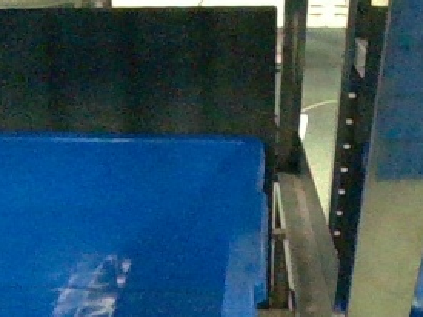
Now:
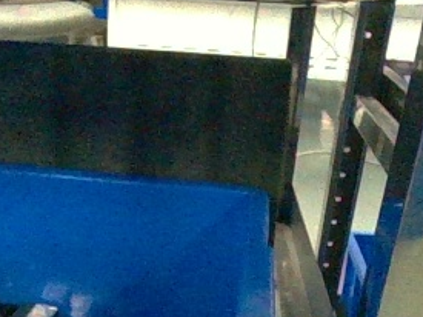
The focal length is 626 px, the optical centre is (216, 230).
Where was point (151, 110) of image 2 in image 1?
[142, 67]
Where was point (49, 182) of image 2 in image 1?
[50, 145]
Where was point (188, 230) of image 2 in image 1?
[187, 183]
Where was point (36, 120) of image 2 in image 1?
[31, 86]
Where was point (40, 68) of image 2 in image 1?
[31, 33]
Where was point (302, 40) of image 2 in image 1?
out of view
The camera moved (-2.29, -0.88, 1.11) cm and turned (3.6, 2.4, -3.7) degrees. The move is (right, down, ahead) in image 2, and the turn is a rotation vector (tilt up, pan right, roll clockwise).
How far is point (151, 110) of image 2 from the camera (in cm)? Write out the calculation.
Same point in image 1: (142, 67)
Lens distortion: small
Without the rotation = (142, 67) rotated by (-3.6, -2.4, 3.7) degrees = (126, 102)
Disparity in x = 126 − 151 = -25 px
Pixels from centre = 126 − 216 = -90 px
Depth = (focal length × move right − pixels from centre × move ahead) ÷ disparity = (626 × (-2.29) − (-90) × 1.11) ÷ (-25) = (-1433.54 − (-99.9)) ÷ (-25) = -1333.64 ÷ (-25) = 53.3 cm
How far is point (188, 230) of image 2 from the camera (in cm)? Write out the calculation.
Same point in image 1: (187, 183)
Lens distortion: small
Without the rotation = (187, 183) rotated by (-3.6, -2.4, 3.7) degrees = (163, 220)
Disparity in x = 163 − 188 = -25 px
Pixels from centre = 163 − 216 = -53 px
Depth = (focal length × move right − pixels from centre × move ahead) ÷ disparity = (626 × (-2.29) − (-53) × 1.11) ÷ (-25) = (-1433.54 − (-58.83)) ÷ (-25) = -1374.71 ÷ (-25) = 55.0 cm
